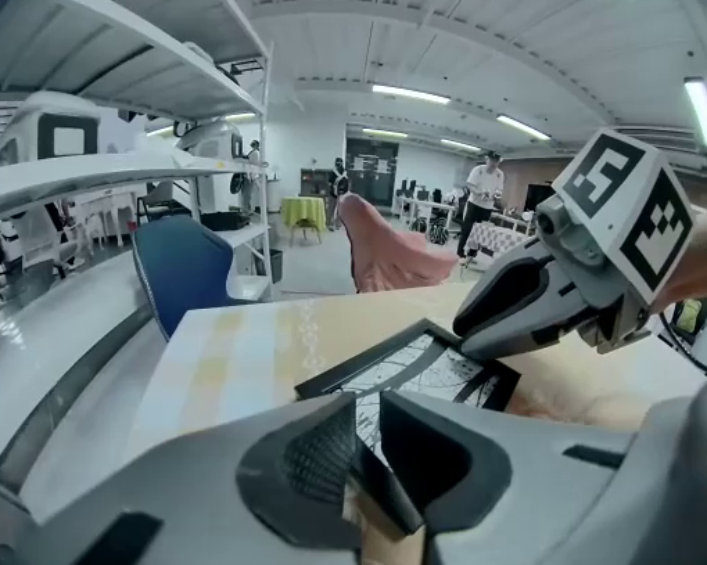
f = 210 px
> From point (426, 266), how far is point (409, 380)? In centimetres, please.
108.2 cm.
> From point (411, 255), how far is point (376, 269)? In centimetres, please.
21.5 cm.
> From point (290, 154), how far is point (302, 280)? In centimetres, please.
387.2 cm.
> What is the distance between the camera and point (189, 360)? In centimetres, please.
15.8 cm.
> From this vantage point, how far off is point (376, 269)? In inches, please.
47.3 in.
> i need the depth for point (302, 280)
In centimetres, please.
221.8 cm.
